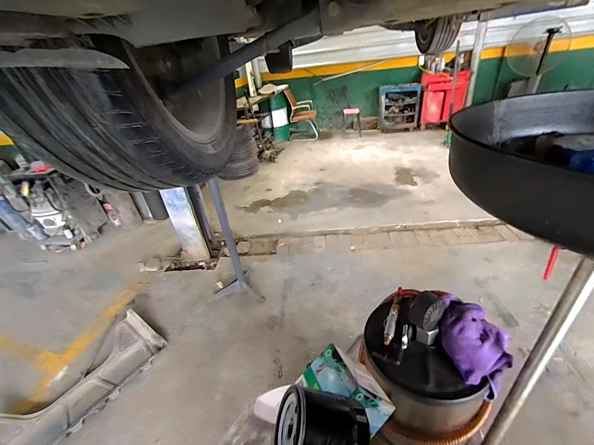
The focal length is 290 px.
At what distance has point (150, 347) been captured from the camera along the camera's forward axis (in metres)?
2.002

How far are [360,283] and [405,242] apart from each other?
2.361 ft

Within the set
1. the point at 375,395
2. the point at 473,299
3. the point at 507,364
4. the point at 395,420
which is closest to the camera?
the point at 375,395

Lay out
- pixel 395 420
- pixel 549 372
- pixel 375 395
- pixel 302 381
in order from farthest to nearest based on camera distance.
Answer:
pixel 549 372, pixel 395 420, pixel 302 381, pixel 375 395

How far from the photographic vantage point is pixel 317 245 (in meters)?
2.857

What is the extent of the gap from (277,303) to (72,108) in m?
2.007

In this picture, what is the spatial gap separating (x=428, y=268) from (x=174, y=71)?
2278 mm

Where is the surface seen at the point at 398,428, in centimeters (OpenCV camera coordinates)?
(21.6, 43.9, 59.9)

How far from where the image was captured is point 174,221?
2.628 metres

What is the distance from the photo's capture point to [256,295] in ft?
7.298

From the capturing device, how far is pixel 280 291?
7.613ft

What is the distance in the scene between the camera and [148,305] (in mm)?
2517

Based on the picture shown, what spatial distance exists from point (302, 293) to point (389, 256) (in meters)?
0.888

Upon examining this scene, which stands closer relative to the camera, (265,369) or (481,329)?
(481,329)

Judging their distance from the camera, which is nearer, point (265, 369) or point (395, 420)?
point (395, 420)

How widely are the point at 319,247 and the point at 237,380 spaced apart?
1387mm

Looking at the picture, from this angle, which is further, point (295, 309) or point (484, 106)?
point (295, 309)

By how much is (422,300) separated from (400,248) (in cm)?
218.2

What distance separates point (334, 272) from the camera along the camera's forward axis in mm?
2392

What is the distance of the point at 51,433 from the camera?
163.7 centimetres

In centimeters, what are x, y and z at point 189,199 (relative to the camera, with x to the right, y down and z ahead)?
(-93.1, -19.0, 251.4)

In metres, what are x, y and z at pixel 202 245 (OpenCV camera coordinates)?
(-0.882, 0.220, 2.688)

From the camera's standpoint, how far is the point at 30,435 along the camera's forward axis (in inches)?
63.80
